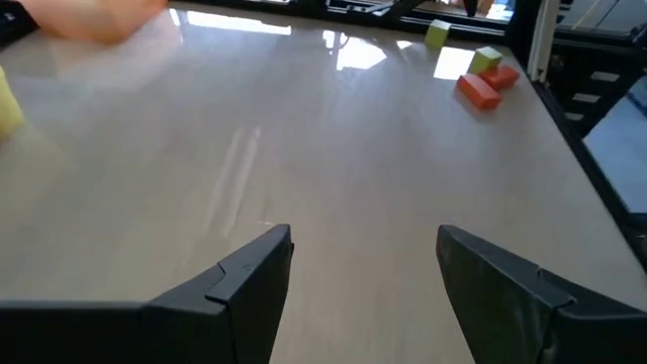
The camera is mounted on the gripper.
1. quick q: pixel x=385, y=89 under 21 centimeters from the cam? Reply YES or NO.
NO.
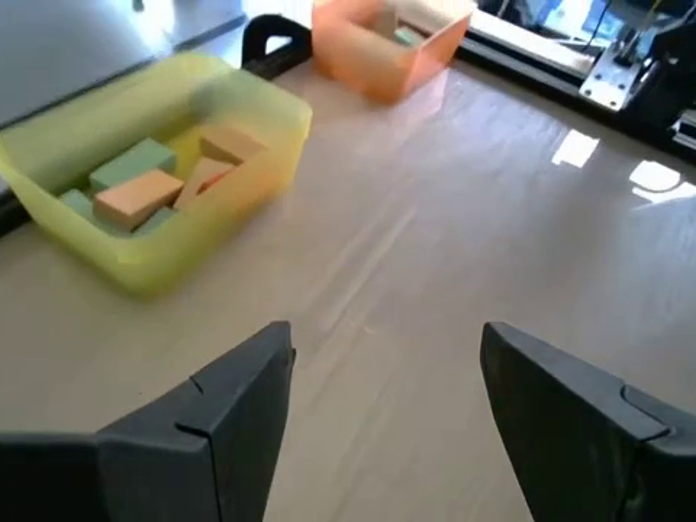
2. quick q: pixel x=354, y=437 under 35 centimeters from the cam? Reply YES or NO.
YES.
